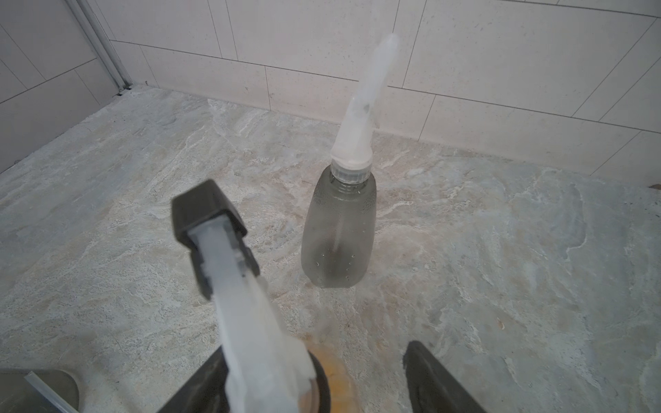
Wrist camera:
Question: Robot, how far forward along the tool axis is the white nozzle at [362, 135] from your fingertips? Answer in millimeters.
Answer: Looks like 93 mm.

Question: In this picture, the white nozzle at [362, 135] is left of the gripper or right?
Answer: Right.

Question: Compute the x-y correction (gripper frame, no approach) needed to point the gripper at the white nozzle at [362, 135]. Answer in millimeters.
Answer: Shift 25 mm right and 66 mm up.

